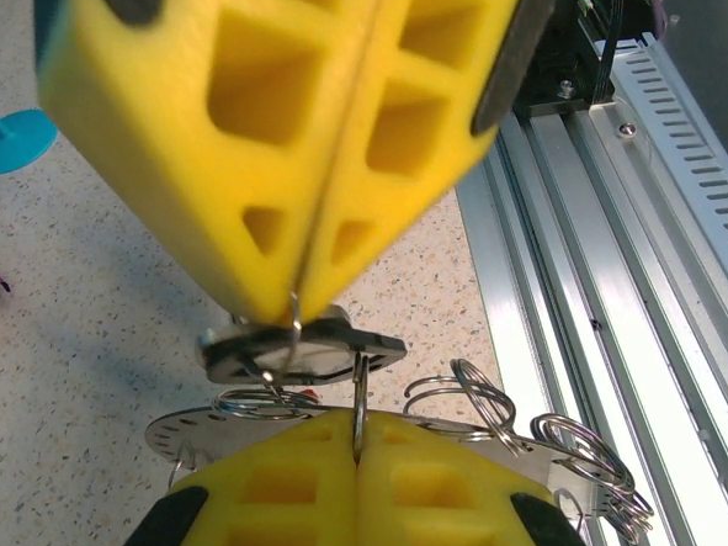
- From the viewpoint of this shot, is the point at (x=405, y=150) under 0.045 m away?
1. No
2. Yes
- 1
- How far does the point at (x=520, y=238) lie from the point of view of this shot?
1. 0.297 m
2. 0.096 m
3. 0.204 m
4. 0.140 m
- 1
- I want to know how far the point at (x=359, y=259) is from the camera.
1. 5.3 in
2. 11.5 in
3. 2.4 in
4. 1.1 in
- 3
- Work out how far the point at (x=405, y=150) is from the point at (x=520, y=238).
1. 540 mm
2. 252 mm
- 2
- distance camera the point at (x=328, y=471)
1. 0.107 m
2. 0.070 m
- 2
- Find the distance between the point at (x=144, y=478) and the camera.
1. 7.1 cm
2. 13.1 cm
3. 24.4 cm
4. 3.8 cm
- 3
